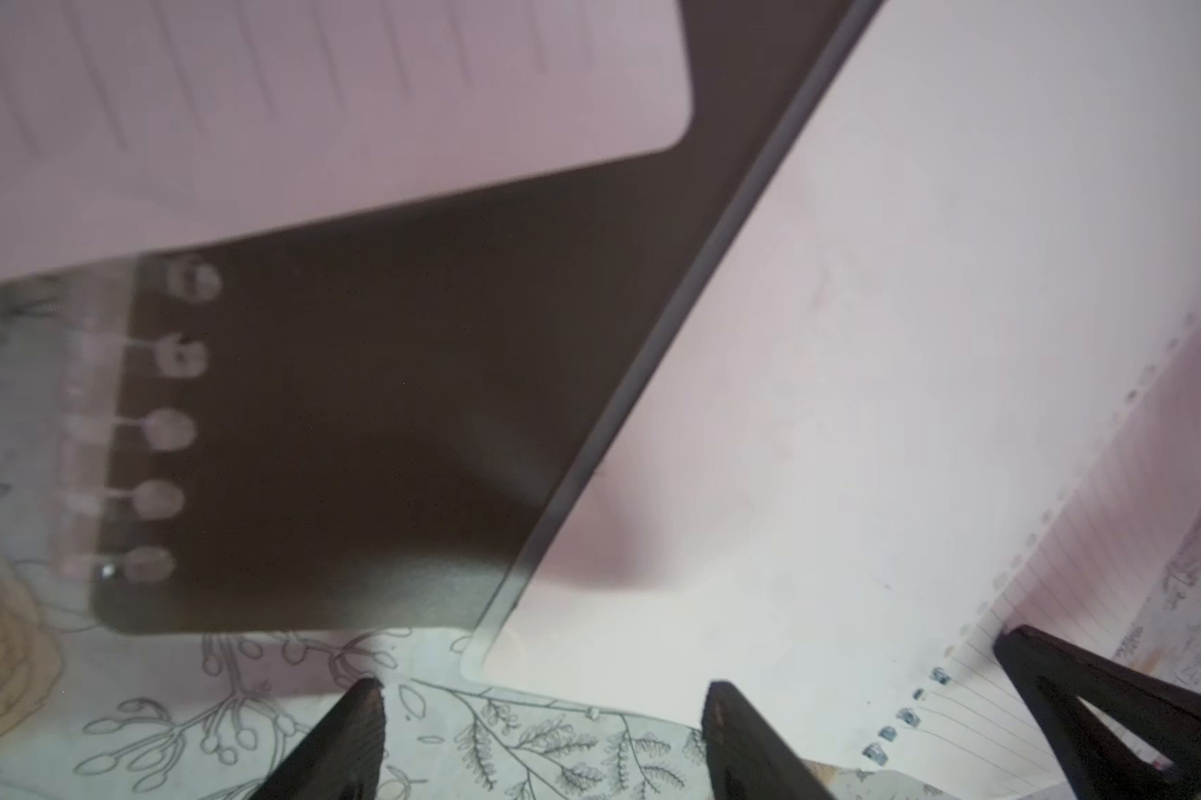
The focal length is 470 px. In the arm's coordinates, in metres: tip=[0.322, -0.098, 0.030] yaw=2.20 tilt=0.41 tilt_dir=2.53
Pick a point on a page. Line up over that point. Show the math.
Page: pixel (110, 128)
Going straight down, the gripper lands at: (525, 631)
Offset right in the image ≈ -0.054 m
Offset up in the image ≈ 0.094 m
Image right, in the arm's axes = (cos(yaw), sin(yaw)) = (cos(2.20), sin(2.20)) = (-0.589, 0.808)
Image up, in the arm's axes = (-sin(yaw), cos(yaw)) = (-0.808, -0.589)
Move = offset right * image right + offset up * image up = -0.054 * (-0.589, 0.808) + 0.094 * (-0.808, -0.589) = (-0.044, -0.099) m
Target = tip + move = (0.322, -0.098) + (-0.044, -0.099) = (0.278, -0.197) m
Distance to move = sqrt((-0.044)^2 + (-0.099)^2) = 0.108 m
Lined up before the move (within 0.02 m)? 0.108 >= 0.02, so no
